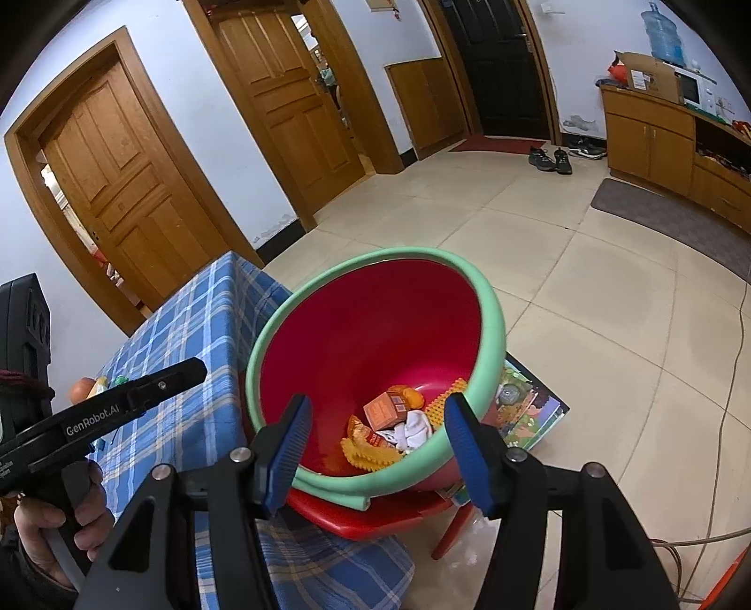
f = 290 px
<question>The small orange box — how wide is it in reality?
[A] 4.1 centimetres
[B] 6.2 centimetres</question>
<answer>B</answer>
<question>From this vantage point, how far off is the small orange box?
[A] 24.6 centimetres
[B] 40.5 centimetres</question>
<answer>B</answer>
